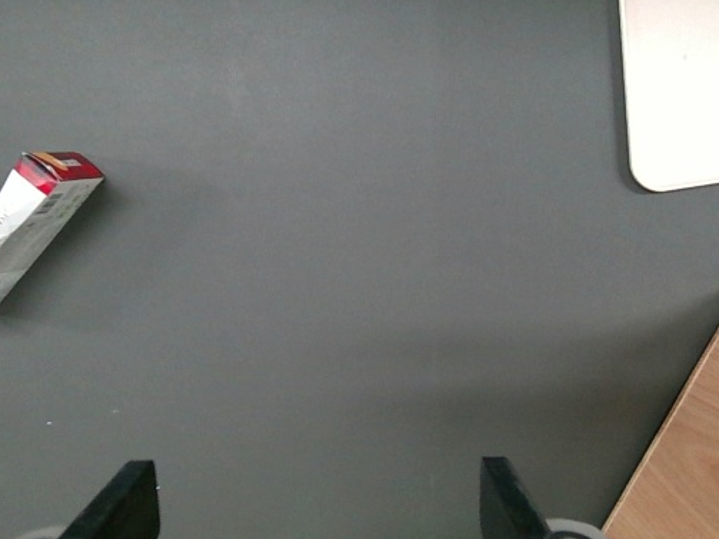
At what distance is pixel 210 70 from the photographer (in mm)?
590

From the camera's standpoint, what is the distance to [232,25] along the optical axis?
583mm

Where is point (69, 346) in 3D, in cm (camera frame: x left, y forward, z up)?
(33.9, 64.0, -9.0)

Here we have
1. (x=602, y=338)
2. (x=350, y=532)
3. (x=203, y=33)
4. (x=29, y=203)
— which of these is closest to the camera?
(x=29, y=203)

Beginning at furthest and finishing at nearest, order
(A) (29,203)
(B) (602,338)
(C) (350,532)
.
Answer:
(C) (350,532)
(B) (602,338)
(A) (29,203)

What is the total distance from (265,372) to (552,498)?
1.257 ft

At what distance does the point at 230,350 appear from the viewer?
64.0 centimetres

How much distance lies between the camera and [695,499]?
561 millimetres

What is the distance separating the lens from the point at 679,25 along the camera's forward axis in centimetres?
58.1

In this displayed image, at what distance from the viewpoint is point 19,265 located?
0.597m

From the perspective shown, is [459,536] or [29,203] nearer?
[29,203]

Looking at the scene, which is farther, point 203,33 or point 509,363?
point 509,363

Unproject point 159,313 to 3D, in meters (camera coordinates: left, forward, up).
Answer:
(0.230, 0.633, -0.051)

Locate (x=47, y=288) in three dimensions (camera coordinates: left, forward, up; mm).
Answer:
(357, 629, -21)

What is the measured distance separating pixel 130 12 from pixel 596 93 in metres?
0.497

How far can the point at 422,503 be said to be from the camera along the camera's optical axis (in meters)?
0.672

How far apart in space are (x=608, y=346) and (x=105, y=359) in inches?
23.08

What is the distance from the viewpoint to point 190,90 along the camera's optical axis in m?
0.594

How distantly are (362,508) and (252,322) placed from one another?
26.8 centimetres

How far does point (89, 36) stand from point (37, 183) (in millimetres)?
182

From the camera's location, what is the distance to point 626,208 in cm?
61.3

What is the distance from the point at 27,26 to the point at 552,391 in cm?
70.2

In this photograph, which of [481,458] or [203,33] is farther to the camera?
[481,458]
